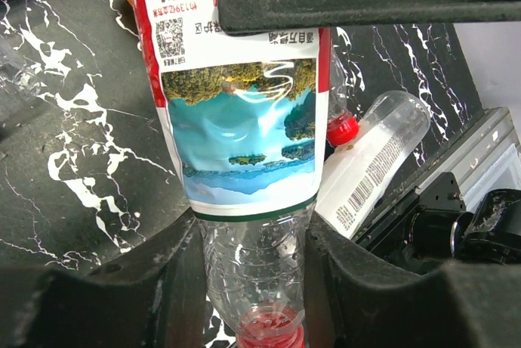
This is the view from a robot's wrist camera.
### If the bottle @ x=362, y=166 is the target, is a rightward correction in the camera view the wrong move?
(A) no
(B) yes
A

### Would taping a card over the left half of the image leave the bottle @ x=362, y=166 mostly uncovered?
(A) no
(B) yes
B

